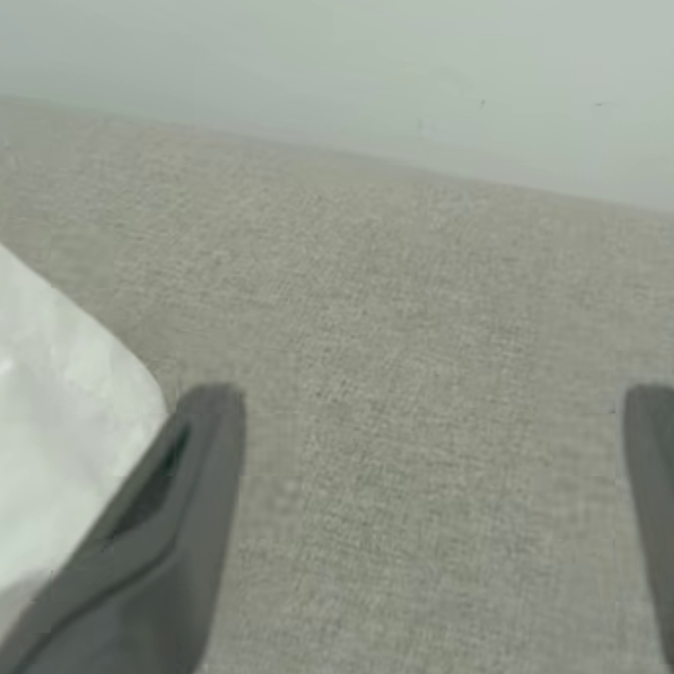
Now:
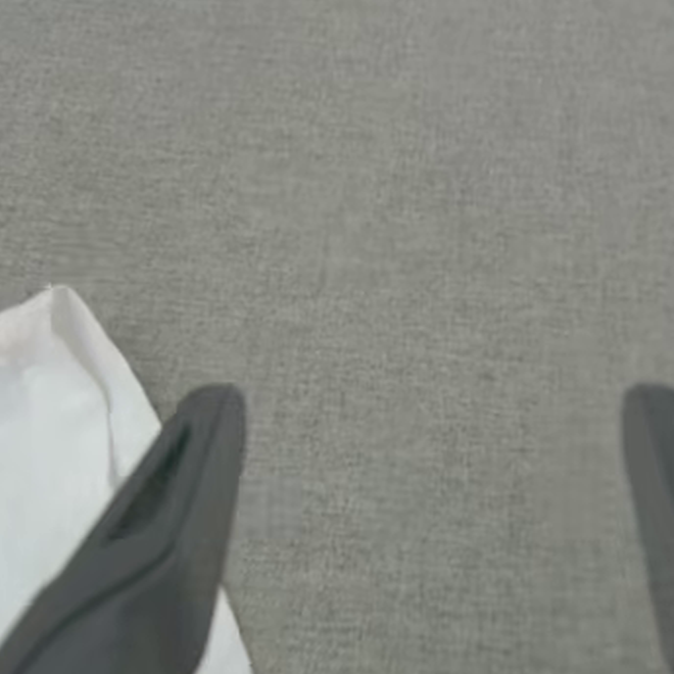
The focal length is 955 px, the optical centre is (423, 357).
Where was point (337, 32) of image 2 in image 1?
[613, 346]
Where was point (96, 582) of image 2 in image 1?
on the gripper
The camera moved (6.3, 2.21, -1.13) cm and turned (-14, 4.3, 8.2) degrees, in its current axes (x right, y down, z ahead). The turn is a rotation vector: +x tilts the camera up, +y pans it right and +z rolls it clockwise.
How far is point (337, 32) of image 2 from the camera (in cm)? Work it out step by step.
In image 1: (613, 346)
Lens distortion: small
With the camera's turn undone = (613, 346) rotated by (14, -4.3, -8.2) degrees = (524, 86)
Parallax in x = 524 - 337 = 187 px
Pixels from centre = 524 - 423 = 101 px
Depth = (focal length · move right - pixels from centre · move ahead) / parallax = (955 · 6.3 - 101 · (-1.13)) / 187 = (6016.5 - (-114.13)) / 187 = 6130.63 / 187 = 32.8 cm
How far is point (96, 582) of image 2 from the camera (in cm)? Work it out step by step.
In image 1: it moves with the camera, so can't triangulate
Depth by eye ≈ 7.9 cm
